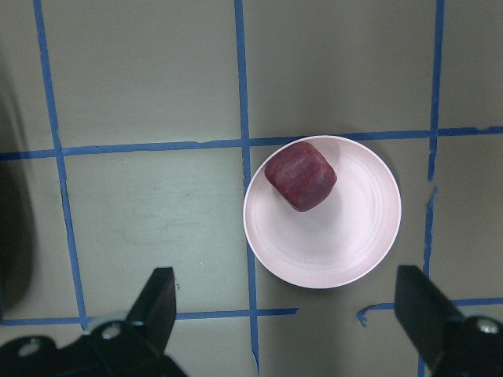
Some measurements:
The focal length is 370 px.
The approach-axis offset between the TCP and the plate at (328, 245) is twelve inches.
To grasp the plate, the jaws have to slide right.
